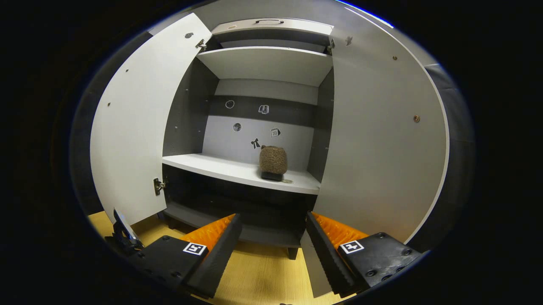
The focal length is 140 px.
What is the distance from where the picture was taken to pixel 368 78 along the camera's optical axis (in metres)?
0.14

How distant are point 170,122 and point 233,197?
0.44m

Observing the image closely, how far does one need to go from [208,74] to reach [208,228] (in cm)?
64.5

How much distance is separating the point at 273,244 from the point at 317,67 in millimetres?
673

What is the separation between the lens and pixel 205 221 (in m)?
0.34

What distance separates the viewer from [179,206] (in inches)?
14.30

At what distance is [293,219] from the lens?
44.3cm

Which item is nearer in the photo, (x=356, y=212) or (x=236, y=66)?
(x=356, y=212)

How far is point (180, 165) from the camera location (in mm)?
317

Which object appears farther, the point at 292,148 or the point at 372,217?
the point at 292,148

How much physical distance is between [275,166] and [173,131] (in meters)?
0.36

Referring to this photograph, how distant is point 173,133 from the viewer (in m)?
0.36

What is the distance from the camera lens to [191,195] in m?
0.47

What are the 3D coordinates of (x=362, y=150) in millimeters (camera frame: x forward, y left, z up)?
(168, -134, 10)

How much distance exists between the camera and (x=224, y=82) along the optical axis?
0.55 metres

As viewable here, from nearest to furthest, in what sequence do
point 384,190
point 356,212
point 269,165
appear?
point 384,190 → point 356,212 → point 269,165

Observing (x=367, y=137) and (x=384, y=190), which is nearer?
(x=384, y=190)

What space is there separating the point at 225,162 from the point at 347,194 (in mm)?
404

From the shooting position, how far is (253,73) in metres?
0.49

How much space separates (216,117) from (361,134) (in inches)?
23.24

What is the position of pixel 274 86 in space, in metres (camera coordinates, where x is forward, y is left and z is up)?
(0.548, -0.011, 0.371)

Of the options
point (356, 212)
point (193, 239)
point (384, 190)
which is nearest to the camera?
point (193, 239)

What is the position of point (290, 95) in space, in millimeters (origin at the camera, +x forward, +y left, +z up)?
(549, -81, 311)
